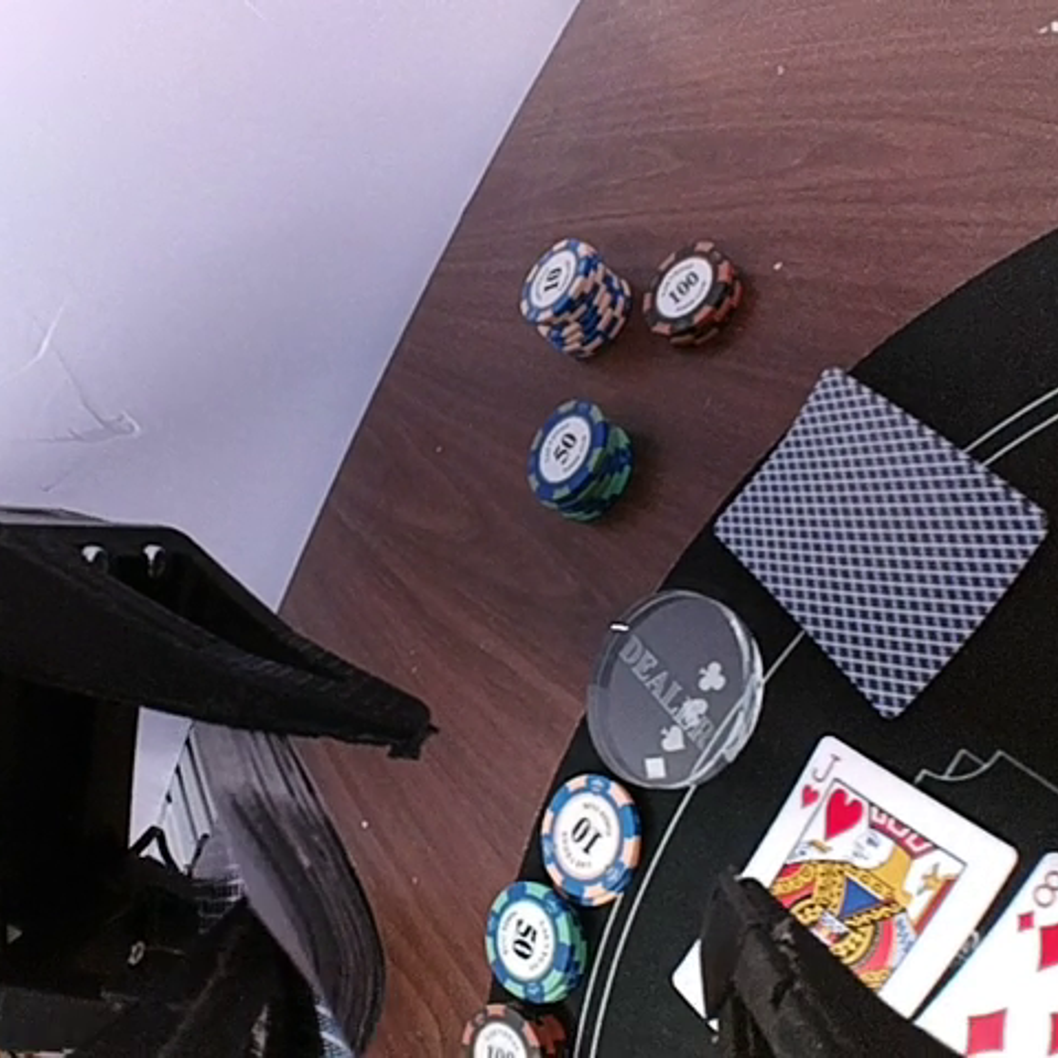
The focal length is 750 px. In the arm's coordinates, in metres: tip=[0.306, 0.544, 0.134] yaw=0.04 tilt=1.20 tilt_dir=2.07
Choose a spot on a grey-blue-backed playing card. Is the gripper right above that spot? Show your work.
Grey-blue-backed playing card: pixel (876, 530)
Where the gripper would land: (852, 900)
Error right in the image ≈ 0.029 m
Error up in the image ≈ 0.092 m
Image right, in the arm's axes = (cos(yaw), sin(yaw)) = (cos(0.04), sin(0.04)) = (0.999, 0.040)
Image up, in the arm's axes = (-sin(yaw), cos(yaw)) = (-0.040, 0.999)
Move = error right × image right + error up × image up = 0.029 × (0.999, 0.040) + 0.092 × (-0.040, 0.999) = (0.025, 0.093) m
Target = tip + move = (0.306, 0.544) + (0.025, 0.093) = (0.331, 0.637) m
Length of the move = √(0.025² + 0.093²) = 0.096 m
Lined up (within 0.02 m)? 0.096 ≥ 0.02, so no
